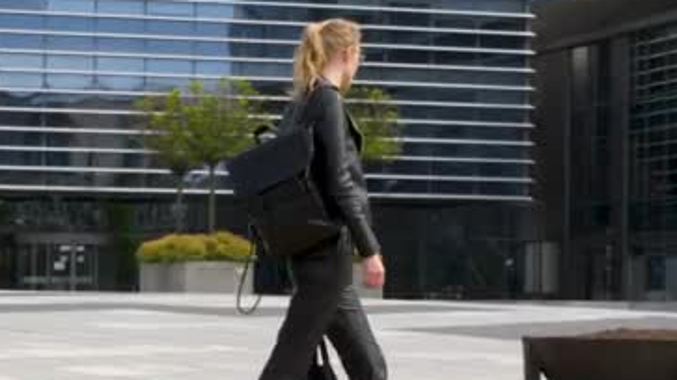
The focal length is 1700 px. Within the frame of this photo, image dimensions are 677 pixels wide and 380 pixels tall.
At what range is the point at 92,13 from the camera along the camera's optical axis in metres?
69.9

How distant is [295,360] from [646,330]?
339cm

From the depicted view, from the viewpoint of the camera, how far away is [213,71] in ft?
231

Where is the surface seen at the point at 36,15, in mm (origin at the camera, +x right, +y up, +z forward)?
(-12310, 7112, 69140)

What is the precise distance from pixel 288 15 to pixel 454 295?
1393 centimetres

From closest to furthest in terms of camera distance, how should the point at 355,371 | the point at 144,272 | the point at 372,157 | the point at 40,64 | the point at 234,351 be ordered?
the point at 355,371, the point at 234,351, the point at 144,272, the point at 372,157, the point at 40,64

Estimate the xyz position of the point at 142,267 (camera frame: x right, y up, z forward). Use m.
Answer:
(-5.54, -2.19, 48.09)

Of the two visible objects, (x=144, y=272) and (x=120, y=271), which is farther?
(x=120, y=271)

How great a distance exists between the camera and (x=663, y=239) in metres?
64.1

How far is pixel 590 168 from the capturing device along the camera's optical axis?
71.3 meters

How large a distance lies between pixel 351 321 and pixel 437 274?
68116mm

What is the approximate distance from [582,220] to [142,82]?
19286mm

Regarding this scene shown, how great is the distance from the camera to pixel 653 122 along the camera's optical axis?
65706mm

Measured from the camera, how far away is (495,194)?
241 feet

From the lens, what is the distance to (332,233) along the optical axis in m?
6.21

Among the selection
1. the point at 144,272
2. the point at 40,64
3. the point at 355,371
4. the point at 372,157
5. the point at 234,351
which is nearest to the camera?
the point at 355,371

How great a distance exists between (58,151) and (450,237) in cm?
1760

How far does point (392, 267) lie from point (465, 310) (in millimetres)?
41289

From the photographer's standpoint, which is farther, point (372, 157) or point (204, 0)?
point (204, 0)

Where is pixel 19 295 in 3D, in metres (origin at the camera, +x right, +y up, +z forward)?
(-8.22, -2.72, 43.64)

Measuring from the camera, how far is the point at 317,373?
254 inches

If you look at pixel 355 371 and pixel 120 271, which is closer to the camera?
pixel 355 371

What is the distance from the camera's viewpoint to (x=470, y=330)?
22.7 meters
